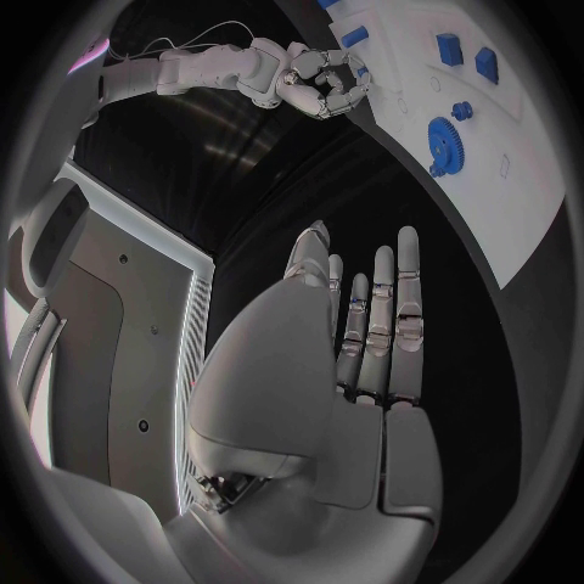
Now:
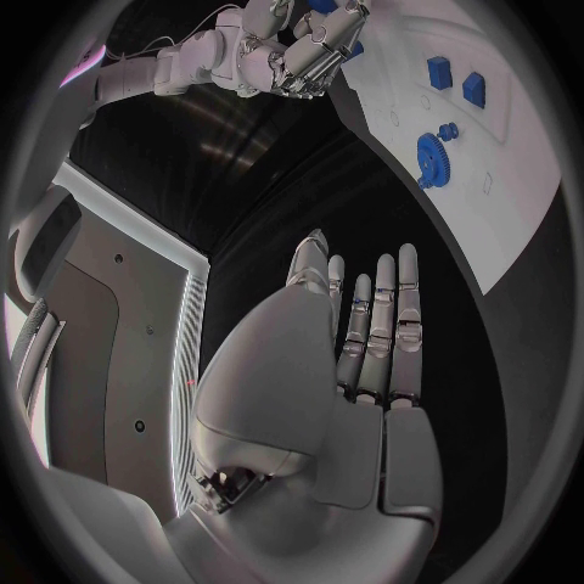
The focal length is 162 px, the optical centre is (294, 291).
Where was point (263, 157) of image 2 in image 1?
[266, 157]
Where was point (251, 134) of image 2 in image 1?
[254, 133]
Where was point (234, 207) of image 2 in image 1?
[238, 207]
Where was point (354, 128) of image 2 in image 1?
[359, 121]
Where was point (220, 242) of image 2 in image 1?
[225, 242]
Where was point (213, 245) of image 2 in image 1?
[218, 245]
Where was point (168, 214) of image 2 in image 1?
[172, 215]
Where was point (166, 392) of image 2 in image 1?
[170, 392]
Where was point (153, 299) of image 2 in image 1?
[158, 300]
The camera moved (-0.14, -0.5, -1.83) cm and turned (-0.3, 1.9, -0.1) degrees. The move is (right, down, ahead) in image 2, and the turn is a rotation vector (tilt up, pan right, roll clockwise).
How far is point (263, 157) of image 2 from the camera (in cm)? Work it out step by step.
In image 1: (266, 157)
Lens distortion: too large to triangulate
Estimated depth ≈ 102.4 cm
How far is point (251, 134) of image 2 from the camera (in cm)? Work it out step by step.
In image 1: (254, 133)
Lens distortion: too large to triangulate
Estimated depth ≈ 89.1 cm
